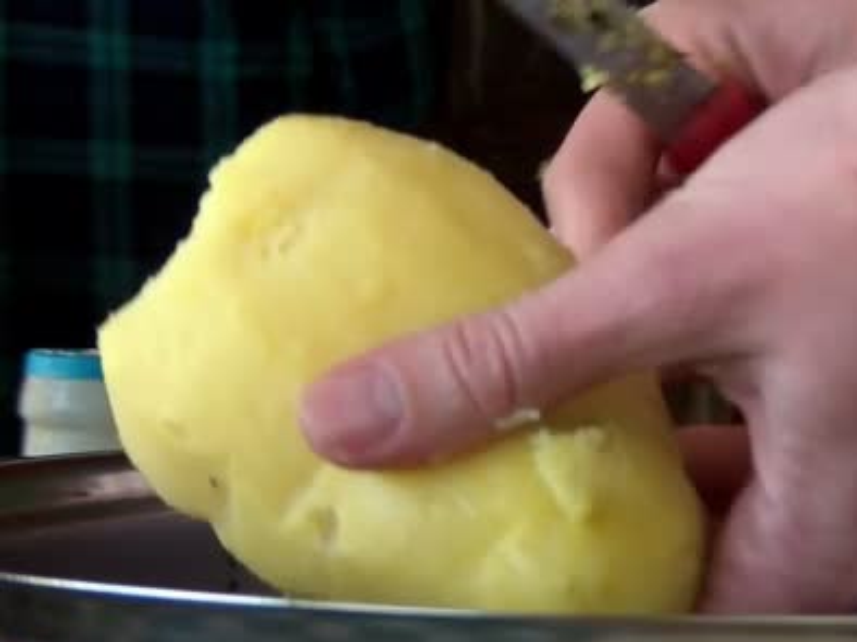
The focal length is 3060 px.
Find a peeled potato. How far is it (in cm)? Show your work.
Position in the image: (336, 299)
Edges: (183, 242), (688, 608)
Span in pixels = sqrt((688 - 183)^2 + (608 - 242)^2) = 624 px
Physical span: about 10.5 cm
Depth = focal length * physical span / span in pixels = 3060 * 10.5 / 624 = 51.5 cm
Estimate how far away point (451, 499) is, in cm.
50.3
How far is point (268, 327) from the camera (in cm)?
51.0
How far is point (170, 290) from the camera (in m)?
0.524
